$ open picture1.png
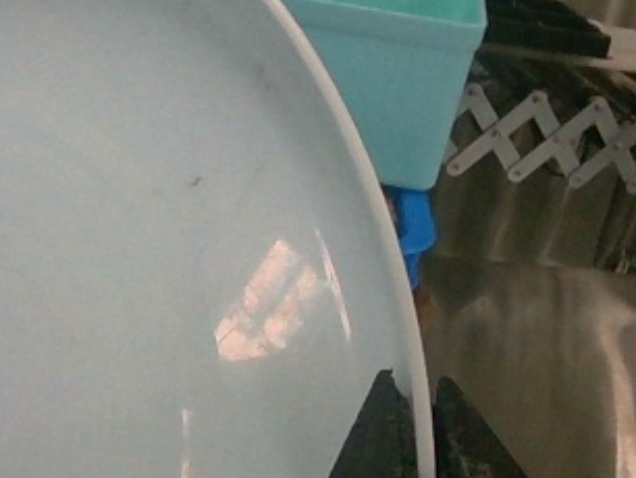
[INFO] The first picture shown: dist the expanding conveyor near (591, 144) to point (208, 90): 143 cm
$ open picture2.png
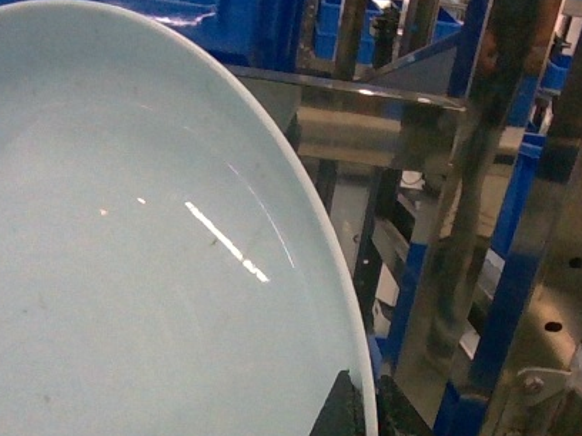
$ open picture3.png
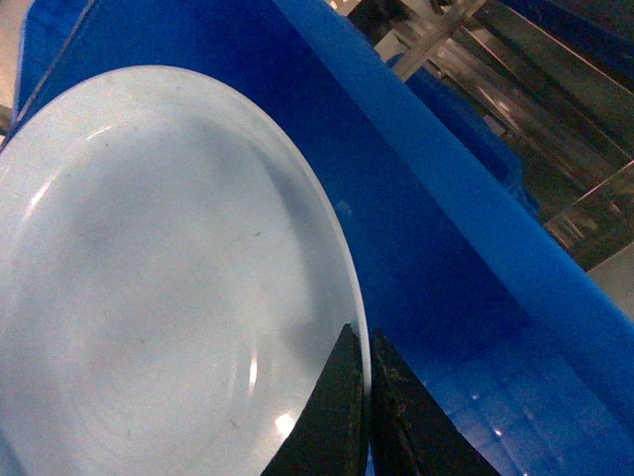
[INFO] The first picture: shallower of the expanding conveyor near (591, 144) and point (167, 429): point (167, 429)
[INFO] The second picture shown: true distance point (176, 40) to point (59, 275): 6 cm
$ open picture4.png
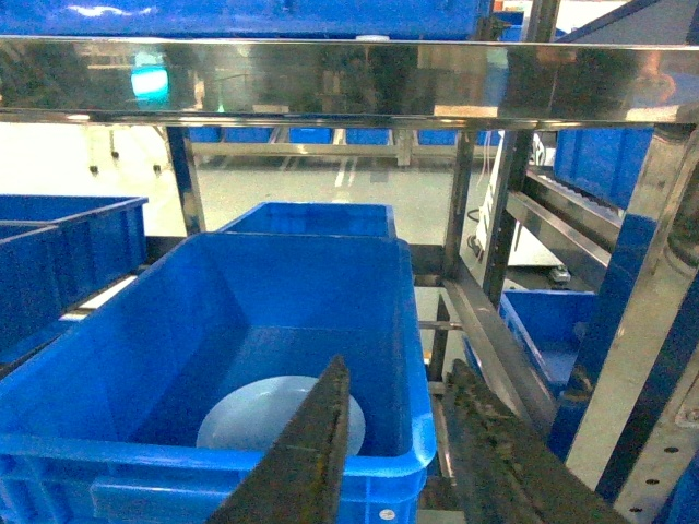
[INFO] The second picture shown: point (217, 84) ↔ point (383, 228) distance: 91 cm
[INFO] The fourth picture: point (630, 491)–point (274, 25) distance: 55 cm
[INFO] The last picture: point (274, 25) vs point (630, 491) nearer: point (274, 25)
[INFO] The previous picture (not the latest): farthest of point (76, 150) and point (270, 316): point (76, 150)
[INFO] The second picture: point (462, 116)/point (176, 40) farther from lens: point (462, 116)
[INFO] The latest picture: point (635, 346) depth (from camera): 34 cm
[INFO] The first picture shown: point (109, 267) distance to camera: 12 cm
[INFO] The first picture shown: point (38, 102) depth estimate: 13 cm
